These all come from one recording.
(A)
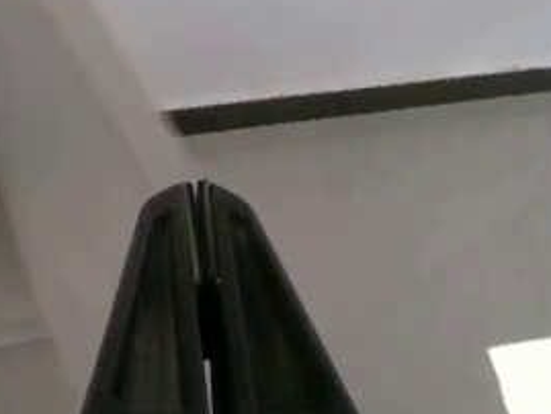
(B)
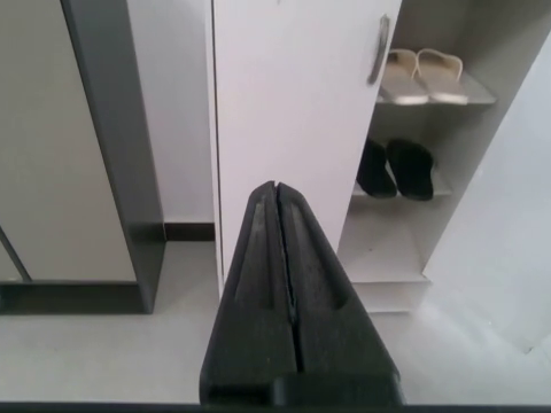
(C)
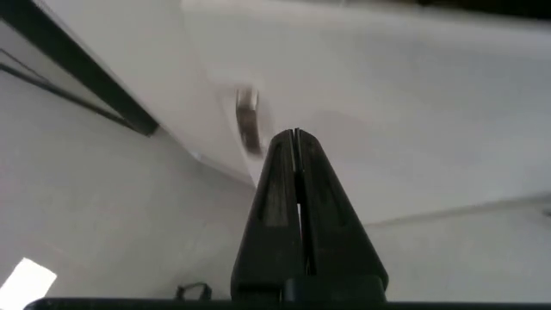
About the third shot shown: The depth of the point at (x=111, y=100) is 740 mm.
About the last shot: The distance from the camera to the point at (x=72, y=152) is 946 mm.
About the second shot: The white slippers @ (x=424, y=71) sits 696 mm from the camera.
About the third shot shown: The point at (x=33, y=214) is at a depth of 888 mm.
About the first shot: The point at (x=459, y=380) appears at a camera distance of 969 mm.
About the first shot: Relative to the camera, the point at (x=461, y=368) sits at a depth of 976 mm.
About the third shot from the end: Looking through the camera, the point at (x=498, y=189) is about 1097 mm away.
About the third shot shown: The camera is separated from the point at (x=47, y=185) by 915 mm.
